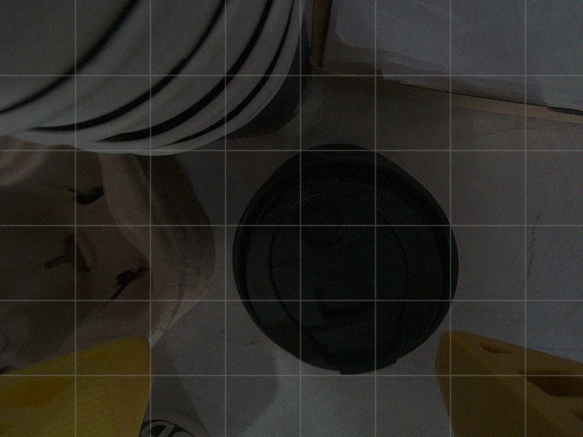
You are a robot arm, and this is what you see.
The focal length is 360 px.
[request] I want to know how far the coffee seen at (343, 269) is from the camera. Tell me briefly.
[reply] Depth: 13.0 centimetres.
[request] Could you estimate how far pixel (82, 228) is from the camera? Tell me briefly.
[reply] 19.2 centimetres or so.
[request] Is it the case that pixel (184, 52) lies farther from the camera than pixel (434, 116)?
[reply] no
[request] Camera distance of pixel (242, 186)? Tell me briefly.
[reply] That's 21.4 centimetres.
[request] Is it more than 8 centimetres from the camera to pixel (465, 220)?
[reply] yes
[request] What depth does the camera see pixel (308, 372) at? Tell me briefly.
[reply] It's roughly 22.5 centimetres from the lens.
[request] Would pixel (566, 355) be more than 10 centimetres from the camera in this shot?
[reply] yes
